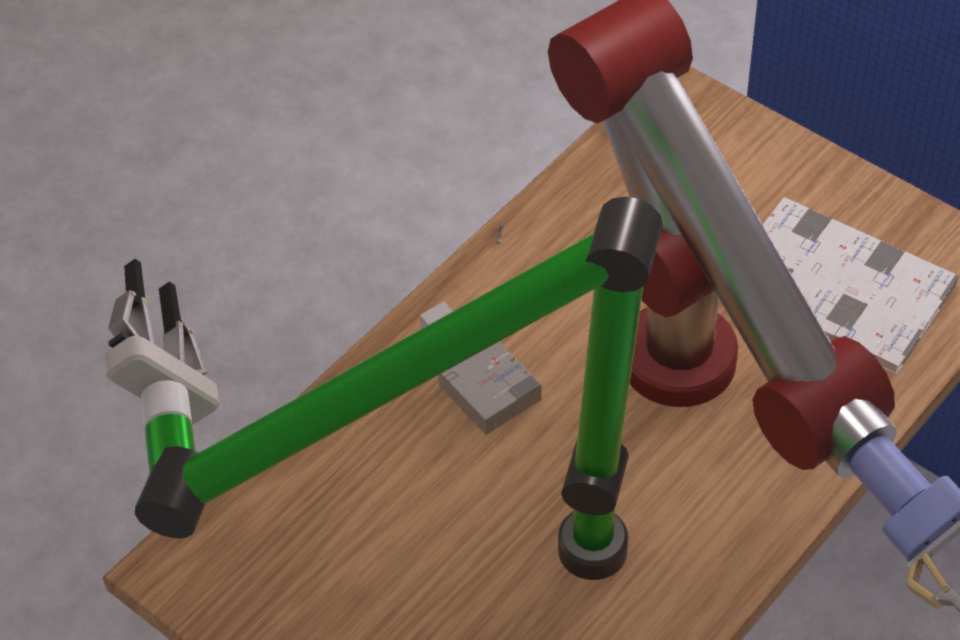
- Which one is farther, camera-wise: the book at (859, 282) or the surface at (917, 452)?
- The surface at (917, 452).
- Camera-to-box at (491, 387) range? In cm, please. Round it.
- 213 cm.
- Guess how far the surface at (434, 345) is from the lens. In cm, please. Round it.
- 165 cm.
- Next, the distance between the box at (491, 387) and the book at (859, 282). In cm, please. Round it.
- 44 cm.
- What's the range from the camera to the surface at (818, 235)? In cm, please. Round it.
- 227 cm.
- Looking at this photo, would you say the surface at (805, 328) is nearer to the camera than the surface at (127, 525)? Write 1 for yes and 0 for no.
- 1
